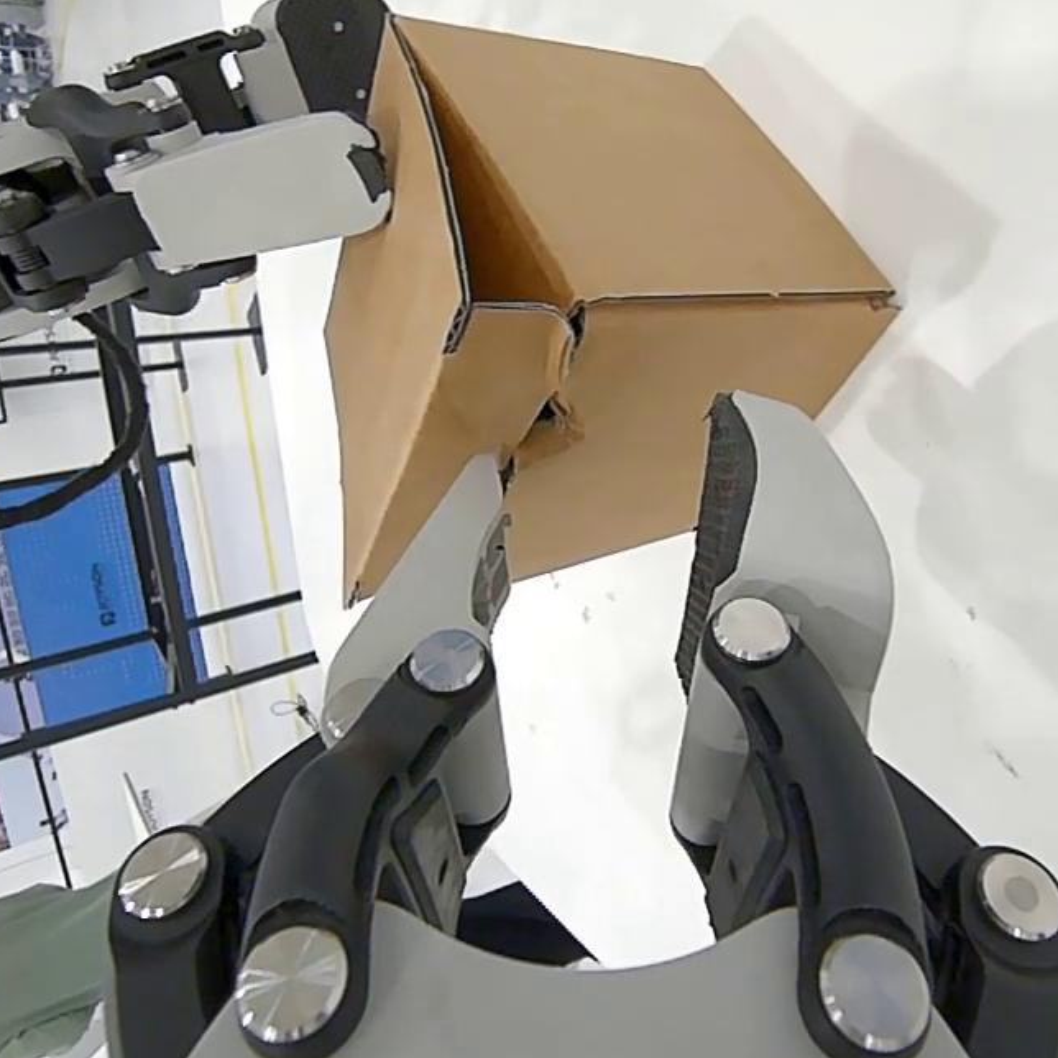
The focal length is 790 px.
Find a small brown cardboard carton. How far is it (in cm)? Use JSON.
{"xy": [593, 253], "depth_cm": 12.3}
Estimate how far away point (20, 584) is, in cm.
338.4
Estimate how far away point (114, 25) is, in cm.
392.0
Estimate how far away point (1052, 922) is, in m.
0.067
